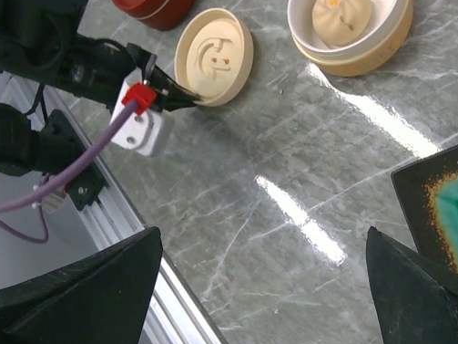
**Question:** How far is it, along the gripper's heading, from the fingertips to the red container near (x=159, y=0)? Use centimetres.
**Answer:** Roughly 40.2 centimetres.

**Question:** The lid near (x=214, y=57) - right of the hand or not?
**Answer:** No.

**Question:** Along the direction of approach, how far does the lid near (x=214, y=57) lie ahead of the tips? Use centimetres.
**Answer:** Roughly 34.6 centimetres.

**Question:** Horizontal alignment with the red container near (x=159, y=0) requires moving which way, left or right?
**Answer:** Left.

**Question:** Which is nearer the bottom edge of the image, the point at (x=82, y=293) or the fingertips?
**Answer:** The point at (x=82, y=293).

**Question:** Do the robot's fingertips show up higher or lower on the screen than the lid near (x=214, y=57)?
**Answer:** Lower.

